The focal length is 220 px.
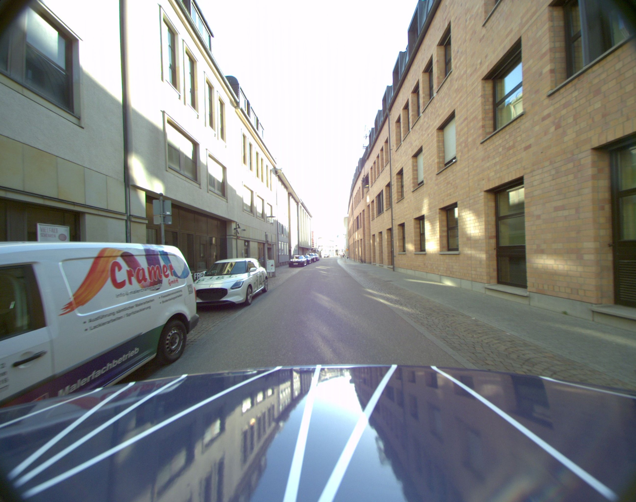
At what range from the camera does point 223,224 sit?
14.5 m

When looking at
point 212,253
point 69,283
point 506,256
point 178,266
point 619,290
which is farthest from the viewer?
point 212,253

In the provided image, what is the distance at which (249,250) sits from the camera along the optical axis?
18.0 metres

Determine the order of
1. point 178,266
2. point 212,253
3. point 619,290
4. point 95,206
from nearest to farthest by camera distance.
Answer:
point 178,266, point 619,290, point 95,206, point 212,253

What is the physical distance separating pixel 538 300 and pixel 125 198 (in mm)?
12062

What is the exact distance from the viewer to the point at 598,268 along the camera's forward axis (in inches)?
175

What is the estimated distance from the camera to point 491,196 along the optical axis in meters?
7.44

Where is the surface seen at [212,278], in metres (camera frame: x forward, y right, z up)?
(7.10, -3.40, -0.79)

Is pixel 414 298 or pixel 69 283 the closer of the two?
pixel 69 283

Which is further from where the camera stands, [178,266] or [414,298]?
[414,298]

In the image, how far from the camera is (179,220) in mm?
10189

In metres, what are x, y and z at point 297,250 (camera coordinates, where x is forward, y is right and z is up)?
(41.07, -4.09, 0.50)

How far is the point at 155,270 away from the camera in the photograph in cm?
331

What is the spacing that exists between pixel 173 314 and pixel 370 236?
26151 millimetres

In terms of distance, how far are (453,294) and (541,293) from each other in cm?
299

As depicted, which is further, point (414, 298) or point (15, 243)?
point (414, 298)

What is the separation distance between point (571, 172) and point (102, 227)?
1155 cm

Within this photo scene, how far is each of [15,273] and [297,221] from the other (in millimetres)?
41118

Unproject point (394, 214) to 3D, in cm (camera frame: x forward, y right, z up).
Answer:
(1723, 579, 304)

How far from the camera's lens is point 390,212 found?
18.1 metres

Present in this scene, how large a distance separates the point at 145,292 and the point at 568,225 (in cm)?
812

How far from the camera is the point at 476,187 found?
7809mm

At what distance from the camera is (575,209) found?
4.78 metres
